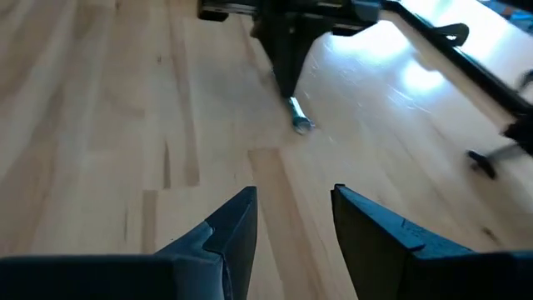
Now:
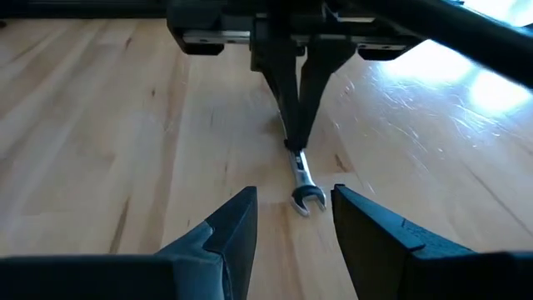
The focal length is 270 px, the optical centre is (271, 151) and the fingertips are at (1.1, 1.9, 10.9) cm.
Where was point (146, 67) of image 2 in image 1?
[144, 32]
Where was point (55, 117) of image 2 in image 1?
[79, 76]
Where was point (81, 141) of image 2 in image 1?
[111, 97]
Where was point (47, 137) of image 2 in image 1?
[79, 93]
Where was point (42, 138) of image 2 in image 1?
[76, 94]
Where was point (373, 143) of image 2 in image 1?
[333, 109]
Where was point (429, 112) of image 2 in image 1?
[370, 89]
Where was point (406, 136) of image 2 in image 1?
[355, 106]
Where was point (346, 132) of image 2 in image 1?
[314, 100]
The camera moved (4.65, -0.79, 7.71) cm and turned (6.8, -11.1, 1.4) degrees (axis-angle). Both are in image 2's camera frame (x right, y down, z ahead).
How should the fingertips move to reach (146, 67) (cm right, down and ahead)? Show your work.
Match in image 1: (144, 32)
Lens distortion: small
With the camera's turn undone = (144, 32) rotated by (-6.8, 11.1, -1.4) degrees = (205, 77)
Shift in x = 205 - 146 = 59 px
Pixels from centre = 205 - 271 = -66 px
Depth = (focal length * move right - pixels from centre * move ahead) / shift = (270 * 4.65 - (-66) * 7.71) / 59 = (1255.5 - (-508.86)) / 59 = 1764.36 / 59 = 29.9 cm
Right of the camera ≈ -14.1 cm
Down from the camera ≈ -9.4 cm
Offset = (right, down, depth) - fingertips = (-14.1, -9.4, 29.9) - (1.1, 1.9, 10.9) = (-15.2, -11.3, 19.0) cm
If I closed now, would that point be between the fingertips? no
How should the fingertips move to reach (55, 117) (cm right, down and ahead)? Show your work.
Match in image 1: (79, 76)
Lens distortion: small
With the camera's turn undone = (79, 76) rotated by (-6.8, 11.1, -1.4) degrees = (151, 119)
Shift in x = 151 - 55 = 96 px
Pixels from centre = 151 - 271 = -120 px
Depth = (focal length * move right - pixels from centre * move ahead) / shift = (270 * 4.65 - (-120) * 7.71) / 96 = (1255.5 - (-925.2)) / 96 = 2180.7 / 96 = 22.7 cm
Right of the camera ≈ -18.4 cm
Down from the camera ≈ -2.9 cm
Offset = (right, down, depth) - fingertips = (-18.4, -2.9, 22.7) - (1.1, 1.9, 10.9) = (-19.5, -4.8, 11.8) cm
If I closed now, would that point be between the fingertips? no
